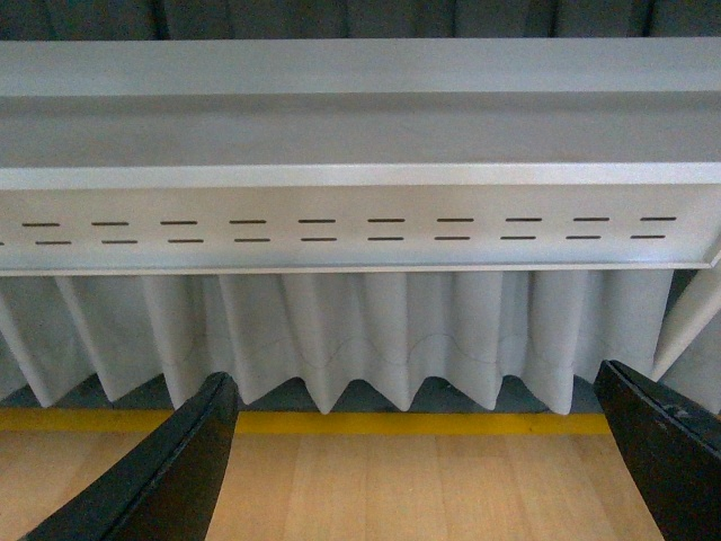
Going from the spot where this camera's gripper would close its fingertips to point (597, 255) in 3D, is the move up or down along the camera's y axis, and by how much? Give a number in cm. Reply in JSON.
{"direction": "up", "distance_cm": 5.1}

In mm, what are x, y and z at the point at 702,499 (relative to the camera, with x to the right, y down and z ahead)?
(55, 36, 72)

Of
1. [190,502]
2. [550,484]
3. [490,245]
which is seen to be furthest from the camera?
[550,484]

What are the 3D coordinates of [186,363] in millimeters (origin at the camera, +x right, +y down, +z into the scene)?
(-283, 142, 725)

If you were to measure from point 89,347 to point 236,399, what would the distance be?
767 mm

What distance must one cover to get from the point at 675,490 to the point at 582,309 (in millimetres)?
726

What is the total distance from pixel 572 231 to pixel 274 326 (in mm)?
491

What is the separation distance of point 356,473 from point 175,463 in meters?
0.696

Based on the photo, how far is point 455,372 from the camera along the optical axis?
0.734 meters

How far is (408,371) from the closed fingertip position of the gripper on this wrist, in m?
0.651

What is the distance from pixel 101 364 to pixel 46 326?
0.146 metres

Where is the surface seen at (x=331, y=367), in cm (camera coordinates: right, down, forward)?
(-4.8, 15.2, 74.0)

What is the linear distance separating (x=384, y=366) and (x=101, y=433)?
486 millimetres

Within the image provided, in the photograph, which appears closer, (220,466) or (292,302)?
(220,466)

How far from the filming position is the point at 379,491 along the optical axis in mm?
685

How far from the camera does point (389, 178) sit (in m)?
0.437

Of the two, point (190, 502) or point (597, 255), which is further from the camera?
point (597, 255)

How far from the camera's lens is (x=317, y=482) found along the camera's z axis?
0.697 m

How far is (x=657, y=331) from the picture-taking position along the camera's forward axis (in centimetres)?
68.7

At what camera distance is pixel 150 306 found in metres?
0.703

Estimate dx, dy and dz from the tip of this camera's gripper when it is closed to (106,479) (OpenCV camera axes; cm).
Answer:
(-4.6, 0.8, -3.3)

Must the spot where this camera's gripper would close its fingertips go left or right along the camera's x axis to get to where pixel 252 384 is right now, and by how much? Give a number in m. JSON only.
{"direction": "left", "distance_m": 0.178}

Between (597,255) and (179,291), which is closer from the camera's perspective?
(597,255)

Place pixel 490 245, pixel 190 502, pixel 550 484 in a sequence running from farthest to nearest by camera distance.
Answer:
1. pixel 550 484
2. pixel 490 245
3. pixel 190 502

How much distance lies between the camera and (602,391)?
0.098 meters

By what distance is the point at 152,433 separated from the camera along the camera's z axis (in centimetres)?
7.7

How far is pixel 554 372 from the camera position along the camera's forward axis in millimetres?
717
